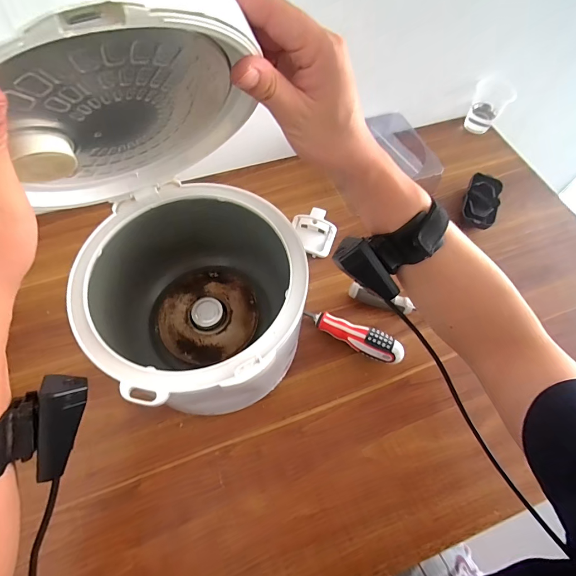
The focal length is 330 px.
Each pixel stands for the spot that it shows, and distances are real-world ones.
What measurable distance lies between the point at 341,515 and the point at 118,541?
0.774 feet

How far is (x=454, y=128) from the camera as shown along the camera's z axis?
2.394 ft

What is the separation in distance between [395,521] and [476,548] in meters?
0.23

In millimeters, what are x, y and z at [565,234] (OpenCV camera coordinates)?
(459, -89, 555)

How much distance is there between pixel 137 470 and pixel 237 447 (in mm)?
115

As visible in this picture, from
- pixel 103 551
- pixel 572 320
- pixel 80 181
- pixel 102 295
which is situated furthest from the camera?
pixel 572 320

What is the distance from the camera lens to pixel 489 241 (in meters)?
0.60

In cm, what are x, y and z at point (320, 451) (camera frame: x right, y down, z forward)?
(3.8, 19.2, 39.4)

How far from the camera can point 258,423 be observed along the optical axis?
0.40 metres

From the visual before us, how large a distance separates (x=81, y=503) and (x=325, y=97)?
1.506ft

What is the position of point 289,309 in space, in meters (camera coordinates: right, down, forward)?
(0.001, 0.018, 0.286)

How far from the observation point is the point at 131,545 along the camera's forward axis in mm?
349

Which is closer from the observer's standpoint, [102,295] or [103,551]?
[102,295]

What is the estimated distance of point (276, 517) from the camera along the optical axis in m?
0.36

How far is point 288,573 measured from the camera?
0.34 metres

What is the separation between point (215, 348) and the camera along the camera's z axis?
0.36m

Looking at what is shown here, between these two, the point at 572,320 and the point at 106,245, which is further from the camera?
the point at 572,320

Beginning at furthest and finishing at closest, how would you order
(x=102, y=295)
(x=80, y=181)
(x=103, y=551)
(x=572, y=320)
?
(x=572, y=320)
(x=103, y=551)
(x=102, y=295)
(x=80, y=181)

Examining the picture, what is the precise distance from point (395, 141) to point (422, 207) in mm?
375

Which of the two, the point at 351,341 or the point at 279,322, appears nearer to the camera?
the point at 279,322

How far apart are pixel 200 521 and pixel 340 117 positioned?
16.34 inches

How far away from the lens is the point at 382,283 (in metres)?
0.32

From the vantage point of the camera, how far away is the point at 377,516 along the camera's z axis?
1.196 ft
